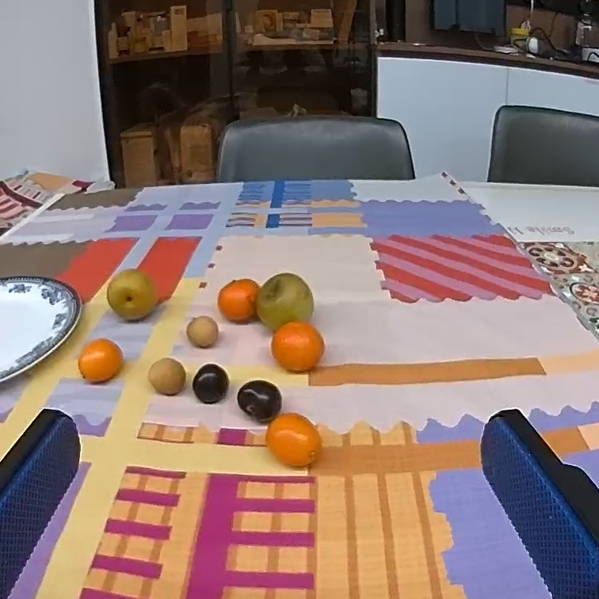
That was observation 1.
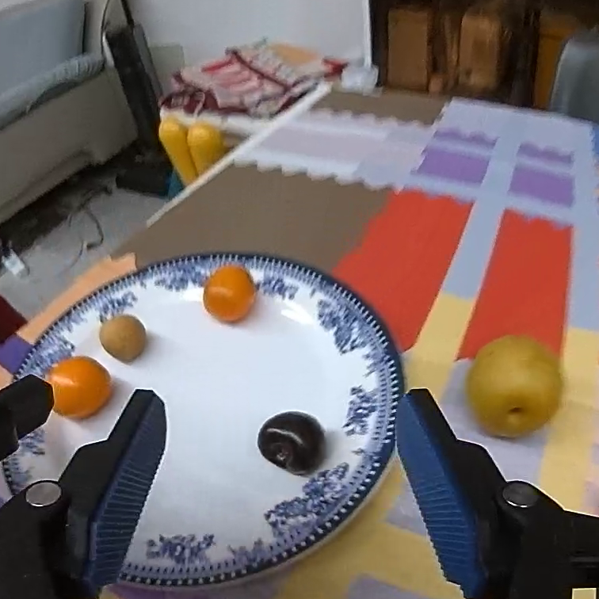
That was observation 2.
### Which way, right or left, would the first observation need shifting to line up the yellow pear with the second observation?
right

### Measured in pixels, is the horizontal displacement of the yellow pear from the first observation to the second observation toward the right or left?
right

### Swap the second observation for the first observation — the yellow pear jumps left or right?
left

